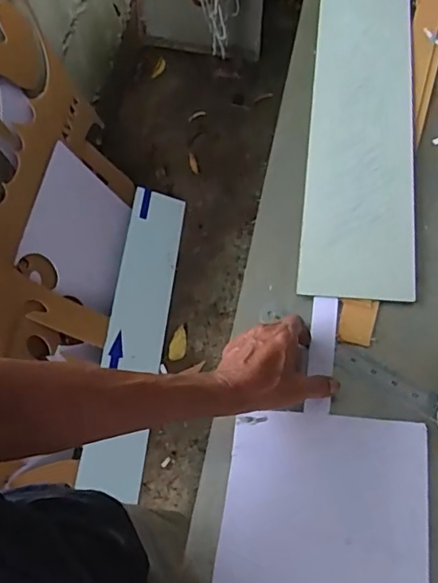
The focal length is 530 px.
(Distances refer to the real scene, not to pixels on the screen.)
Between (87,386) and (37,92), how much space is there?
1.179 m

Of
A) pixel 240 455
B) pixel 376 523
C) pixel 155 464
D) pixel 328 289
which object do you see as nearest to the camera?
pixel 376 523

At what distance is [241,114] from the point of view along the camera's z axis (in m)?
1.797

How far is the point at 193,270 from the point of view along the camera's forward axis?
1574 millimetres

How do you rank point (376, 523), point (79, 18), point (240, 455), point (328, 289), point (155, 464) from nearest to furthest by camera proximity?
point (376, 523)
point (240, 455)
point (328, 289)
point (155, 464)
point (79, 18)

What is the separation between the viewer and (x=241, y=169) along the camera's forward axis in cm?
169.7

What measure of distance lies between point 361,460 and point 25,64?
1.236 meters

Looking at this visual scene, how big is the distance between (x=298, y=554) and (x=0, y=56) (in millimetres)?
1213

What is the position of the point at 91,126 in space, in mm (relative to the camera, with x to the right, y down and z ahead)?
(-370, -483, 1618)

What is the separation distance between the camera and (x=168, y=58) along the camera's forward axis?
6.579ft

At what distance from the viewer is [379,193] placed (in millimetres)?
678

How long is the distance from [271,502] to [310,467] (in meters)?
0.055

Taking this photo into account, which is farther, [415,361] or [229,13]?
[229,13]

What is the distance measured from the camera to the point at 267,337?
1.696ft

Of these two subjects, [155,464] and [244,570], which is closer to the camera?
[244,570]

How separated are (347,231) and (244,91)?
1.339 metres

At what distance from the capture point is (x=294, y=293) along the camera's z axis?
628 millimetres

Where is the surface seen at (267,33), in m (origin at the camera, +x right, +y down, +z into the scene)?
(0.175, -0.895, 1.901)

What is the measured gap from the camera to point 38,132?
4.485ft

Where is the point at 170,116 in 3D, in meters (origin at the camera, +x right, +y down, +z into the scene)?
(-0.158, -0.586, 1.838)

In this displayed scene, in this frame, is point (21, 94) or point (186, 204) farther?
point (186, 204)

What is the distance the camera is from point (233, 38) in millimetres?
1900

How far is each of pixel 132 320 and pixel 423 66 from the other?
966 millimetres
